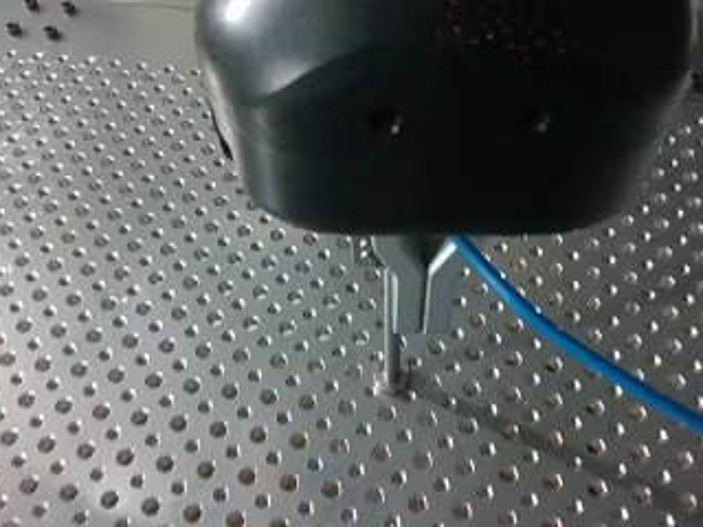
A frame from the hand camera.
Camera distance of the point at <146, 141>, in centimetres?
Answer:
about 44.4 cm
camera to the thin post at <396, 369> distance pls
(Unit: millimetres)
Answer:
about 332 mm
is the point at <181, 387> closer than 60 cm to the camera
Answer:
yes
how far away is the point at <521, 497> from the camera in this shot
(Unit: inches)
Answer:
about 11.9 in
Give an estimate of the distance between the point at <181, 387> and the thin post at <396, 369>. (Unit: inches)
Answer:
about 4.3 in
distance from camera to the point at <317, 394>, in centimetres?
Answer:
about 33.5 cm
